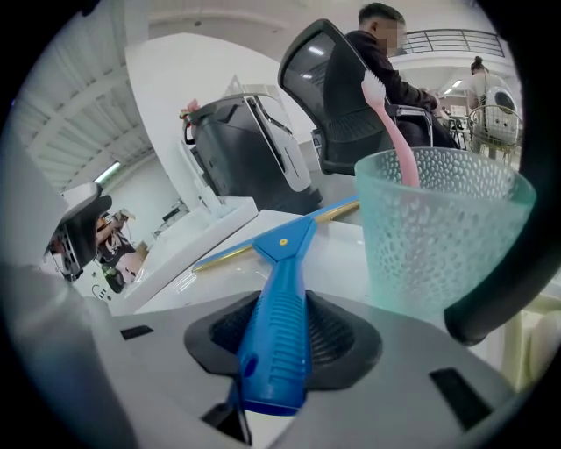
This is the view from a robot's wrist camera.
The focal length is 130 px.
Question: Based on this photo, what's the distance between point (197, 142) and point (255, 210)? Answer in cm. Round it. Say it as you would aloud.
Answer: ninety centimetres

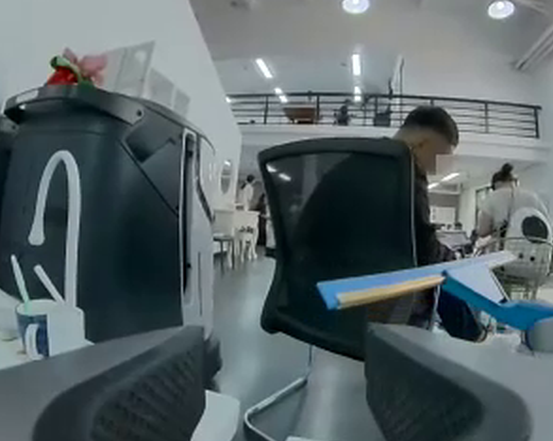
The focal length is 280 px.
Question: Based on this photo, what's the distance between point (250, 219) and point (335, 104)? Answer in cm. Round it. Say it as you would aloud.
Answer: three hundred eighty-seven centimetres

